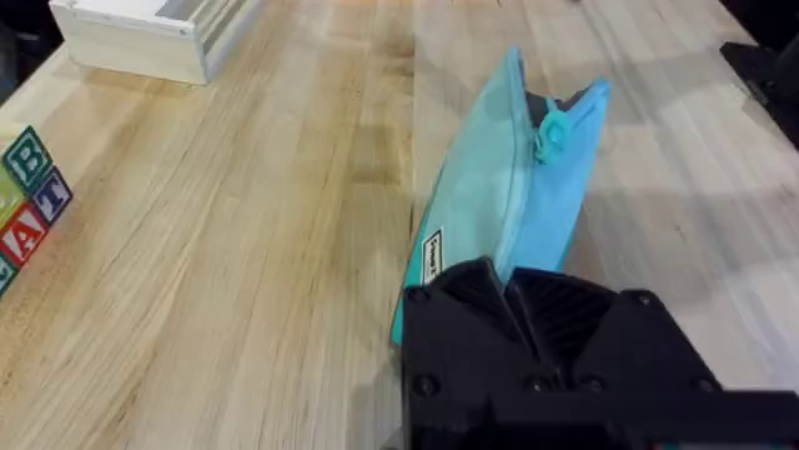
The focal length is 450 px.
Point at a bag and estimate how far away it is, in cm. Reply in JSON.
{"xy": [492, 205], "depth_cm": 22.5}
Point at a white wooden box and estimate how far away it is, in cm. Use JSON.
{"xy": [149, 30], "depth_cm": 36.0}
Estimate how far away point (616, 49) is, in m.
0.53
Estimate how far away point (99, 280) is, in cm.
26.9
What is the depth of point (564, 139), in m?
0.24
